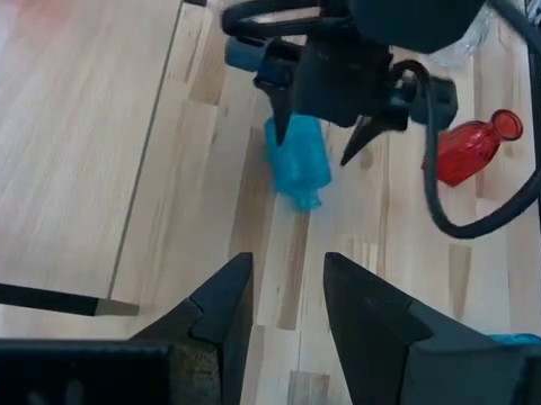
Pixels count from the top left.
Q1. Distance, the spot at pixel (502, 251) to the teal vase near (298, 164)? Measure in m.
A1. Approximately 0.295 meters.

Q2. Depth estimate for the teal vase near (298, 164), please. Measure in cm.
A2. Roughly 40.4 centimeters.

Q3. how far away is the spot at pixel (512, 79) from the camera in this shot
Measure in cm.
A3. 56.0 centimeters from the camera.

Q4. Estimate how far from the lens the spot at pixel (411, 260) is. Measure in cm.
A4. The depth is 44.7 centimeters.

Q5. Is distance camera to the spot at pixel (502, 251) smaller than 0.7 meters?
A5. yep

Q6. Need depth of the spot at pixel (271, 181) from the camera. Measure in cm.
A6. 44.1 centimeters, roughly.

